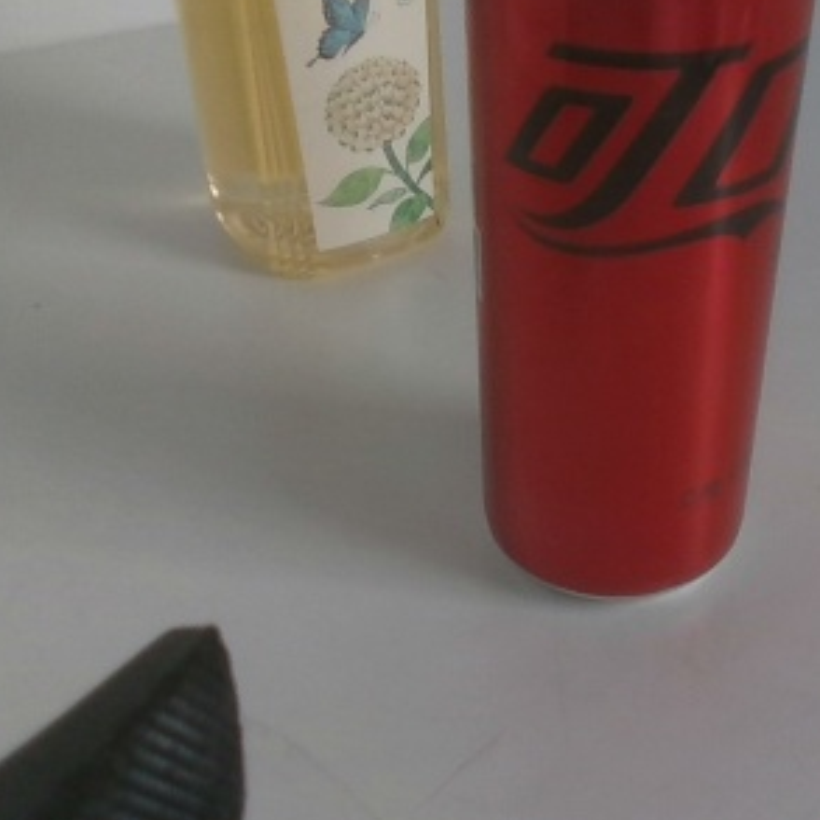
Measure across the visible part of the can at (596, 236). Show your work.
True size ≈ 5.2 cm
Endpoints: (479, 236), (776, 236)
Size in pixels = 776 - 479 = 297 px
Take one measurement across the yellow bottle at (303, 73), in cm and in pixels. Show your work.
True size ≈ 6.5 cm
Endpoints: (192, 79), (441, 67)
Size in pixels = √((441 - 192)² + (79 - 67)²) = 249 px
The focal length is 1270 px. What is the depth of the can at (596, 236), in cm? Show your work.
Distance from the camera = focal length × true size / size in pixels = 1270 × 5.2 / 297 = 22.2 cm
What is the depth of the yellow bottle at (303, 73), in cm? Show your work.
Distance from the camera = focal length × true size / size in pixels = 1270 × 6.5 / 249 = 33.2 cm
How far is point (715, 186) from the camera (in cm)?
20.1
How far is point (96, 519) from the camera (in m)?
0.28
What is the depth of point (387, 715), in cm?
23.8
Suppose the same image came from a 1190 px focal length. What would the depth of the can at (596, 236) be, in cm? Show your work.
Distance from the camera = focal length × true size / size in pixels = 1190 × 5.2 / 297 = 20.8 cm
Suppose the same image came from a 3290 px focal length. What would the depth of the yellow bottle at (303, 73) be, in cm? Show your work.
Distance from the camera = focal length × true size / size in pixels = 3290 × 6.5 / 249 = 85.9 cm
